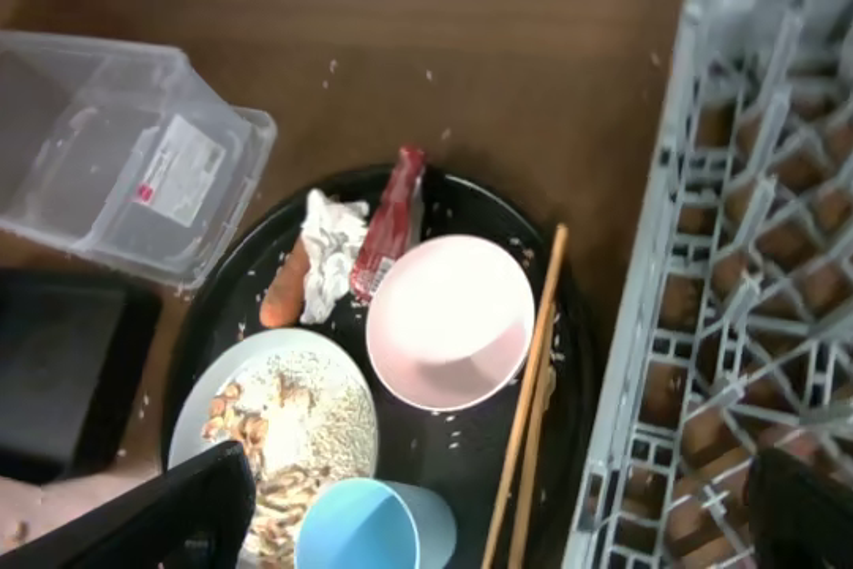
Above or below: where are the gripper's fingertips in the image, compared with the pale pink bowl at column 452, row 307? below
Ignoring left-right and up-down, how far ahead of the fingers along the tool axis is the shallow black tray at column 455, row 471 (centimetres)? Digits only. 19.9
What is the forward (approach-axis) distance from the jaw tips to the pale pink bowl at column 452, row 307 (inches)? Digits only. 10.8
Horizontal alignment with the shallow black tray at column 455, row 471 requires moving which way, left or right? left
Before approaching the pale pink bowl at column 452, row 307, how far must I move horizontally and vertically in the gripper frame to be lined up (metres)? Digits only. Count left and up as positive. [0.031, -0.107]
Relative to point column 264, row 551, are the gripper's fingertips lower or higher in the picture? higher
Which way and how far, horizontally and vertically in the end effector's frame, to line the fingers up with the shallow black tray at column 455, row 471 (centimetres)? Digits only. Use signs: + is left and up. [2.6, -19.7]
